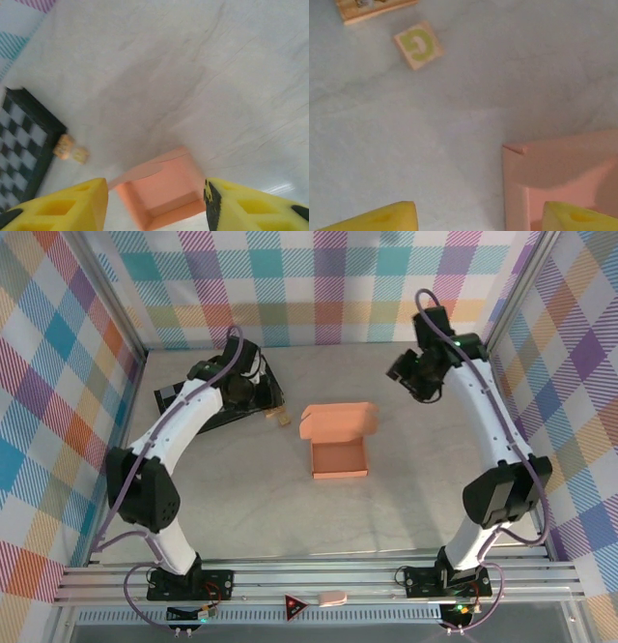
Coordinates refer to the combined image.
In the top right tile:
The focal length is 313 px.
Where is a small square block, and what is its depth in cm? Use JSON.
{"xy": [418, 45], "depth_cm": 24.5}
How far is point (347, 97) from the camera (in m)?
0.242
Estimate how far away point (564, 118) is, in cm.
31.9
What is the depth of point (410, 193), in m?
0.264
